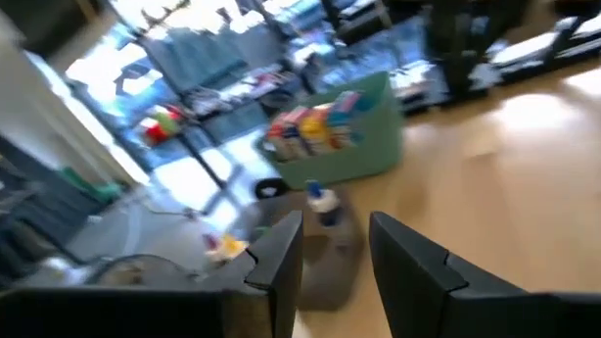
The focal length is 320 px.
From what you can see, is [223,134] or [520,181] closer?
[520,181]

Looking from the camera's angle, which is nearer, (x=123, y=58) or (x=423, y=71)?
(x=423, y=71)

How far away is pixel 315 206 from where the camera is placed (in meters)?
0.390

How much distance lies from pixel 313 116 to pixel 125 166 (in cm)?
446.3

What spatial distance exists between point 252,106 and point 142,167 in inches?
74.87

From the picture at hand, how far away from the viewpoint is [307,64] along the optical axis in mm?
2253

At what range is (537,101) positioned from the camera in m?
0.493

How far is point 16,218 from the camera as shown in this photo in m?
2.518

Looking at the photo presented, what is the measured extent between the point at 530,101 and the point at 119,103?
4465 mm

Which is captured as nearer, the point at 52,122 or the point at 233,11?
the point at 233,11

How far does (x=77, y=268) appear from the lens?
2896 millimetres

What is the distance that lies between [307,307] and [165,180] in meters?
4.305

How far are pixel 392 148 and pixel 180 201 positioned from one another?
3.278 metres

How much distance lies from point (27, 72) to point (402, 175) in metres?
4.631

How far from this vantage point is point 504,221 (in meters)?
0.351

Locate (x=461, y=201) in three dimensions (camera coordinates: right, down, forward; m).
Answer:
(0.210, 0.042, 0.407)

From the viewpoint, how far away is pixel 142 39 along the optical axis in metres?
3.502

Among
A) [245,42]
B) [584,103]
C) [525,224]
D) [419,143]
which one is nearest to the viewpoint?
[525,224]

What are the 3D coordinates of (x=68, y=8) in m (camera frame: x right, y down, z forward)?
(-2.481, -1.714, 3.394)

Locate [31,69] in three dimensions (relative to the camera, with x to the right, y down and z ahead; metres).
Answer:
(-3.062, -1.138, 3.631)

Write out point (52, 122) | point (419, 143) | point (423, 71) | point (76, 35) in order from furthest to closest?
point (52, 122) > point (76, 35) > point (423, 71) > point (419, 143)

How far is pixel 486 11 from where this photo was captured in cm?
26.8

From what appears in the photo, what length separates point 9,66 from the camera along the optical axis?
351.2 centimetres
